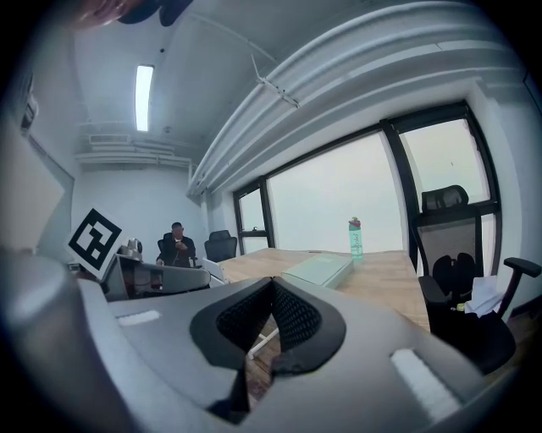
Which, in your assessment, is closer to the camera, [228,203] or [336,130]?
[336,130]

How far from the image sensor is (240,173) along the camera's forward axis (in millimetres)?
1958

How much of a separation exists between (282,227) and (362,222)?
105.1 centimetres

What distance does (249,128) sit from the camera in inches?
44.65

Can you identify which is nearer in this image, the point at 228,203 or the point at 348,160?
the point at 348,160

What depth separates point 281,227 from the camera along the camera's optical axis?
1840 millimetres

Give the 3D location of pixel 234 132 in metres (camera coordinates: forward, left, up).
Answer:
(1.176, 0.405, 0.862)

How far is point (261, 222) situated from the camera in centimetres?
214.6

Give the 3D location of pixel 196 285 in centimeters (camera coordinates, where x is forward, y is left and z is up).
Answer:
(14.0, 10.1, -9.5)

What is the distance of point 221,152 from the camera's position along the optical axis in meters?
1.596

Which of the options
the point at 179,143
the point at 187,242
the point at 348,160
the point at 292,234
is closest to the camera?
the point at 348,160

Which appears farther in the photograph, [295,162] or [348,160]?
[295,162]

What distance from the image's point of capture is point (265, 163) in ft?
5.077

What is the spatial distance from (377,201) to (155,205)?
3861 mm

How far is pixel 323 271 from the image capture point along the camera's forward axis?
53.8 cm

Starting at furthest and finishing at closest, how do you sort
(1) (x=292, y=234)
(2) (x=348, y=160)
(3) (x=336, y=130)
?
(1) (x=292, y=234) → (2) (x=348, y=160) → (3) (x=336, y=130)

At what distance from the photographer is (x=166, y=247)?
1766mm

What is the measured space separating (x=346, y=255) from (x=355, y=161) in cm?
89.5

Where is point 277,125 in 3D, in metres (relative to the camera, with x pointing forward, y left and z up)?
(1.161, -0.049, 0.917)

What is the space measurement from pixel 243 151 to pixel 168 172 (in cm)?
242.2

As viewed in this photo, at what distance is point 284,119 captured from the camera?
1.059 meters

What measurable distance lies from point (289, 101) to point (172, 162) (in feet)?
9.821

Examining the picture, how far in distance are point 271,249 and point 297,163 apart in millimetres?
1110
